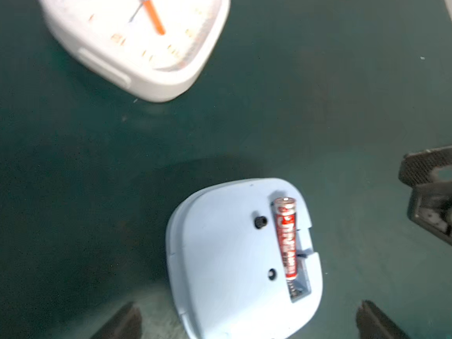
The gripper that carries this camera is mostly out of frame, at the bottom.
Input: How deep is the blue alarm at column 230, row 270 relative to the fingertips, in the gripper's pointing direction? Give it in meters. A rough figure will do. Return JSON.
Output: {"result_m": 0.04}
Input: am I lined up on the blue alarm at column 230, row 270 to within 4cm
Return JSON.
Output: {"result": true}
